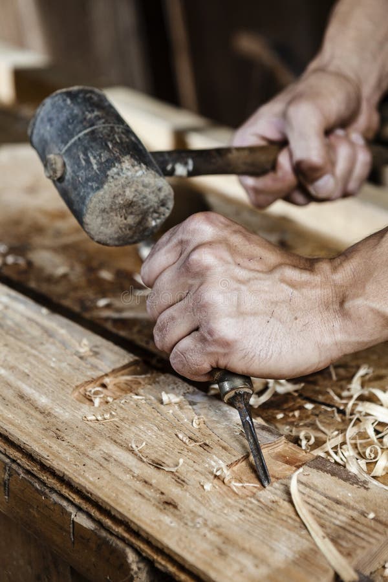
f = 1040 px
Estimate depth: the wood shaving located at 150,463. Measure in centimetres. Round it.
55
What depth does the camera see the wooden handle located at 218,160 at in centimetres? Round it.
75
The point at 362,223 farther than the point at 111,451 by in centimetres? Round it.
27
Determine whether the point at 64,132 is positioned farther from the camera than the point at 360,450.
yes
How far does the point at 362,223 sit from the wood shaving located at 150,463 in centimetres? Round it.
35
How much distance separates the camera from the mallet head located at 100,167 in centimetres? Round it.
65
